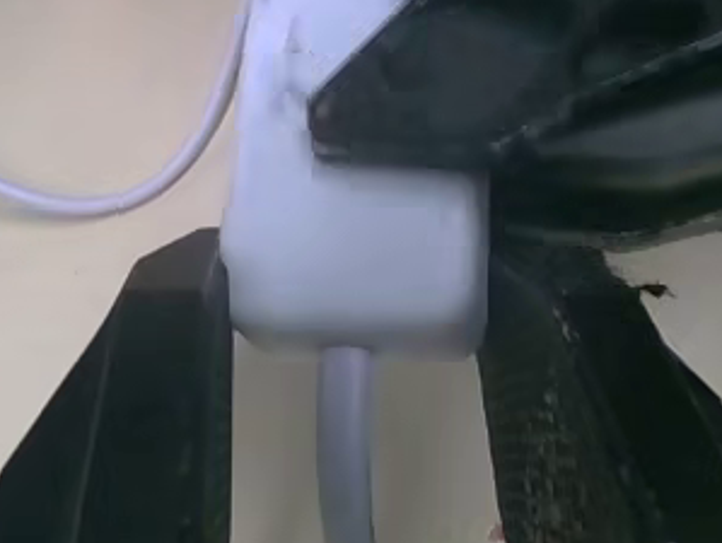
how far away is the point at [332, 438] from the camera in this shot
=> 9.0 centimetres
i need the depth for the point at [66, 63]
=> 20.5 centimetres
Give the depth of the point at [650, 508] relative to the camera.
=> 6.6 centimetres
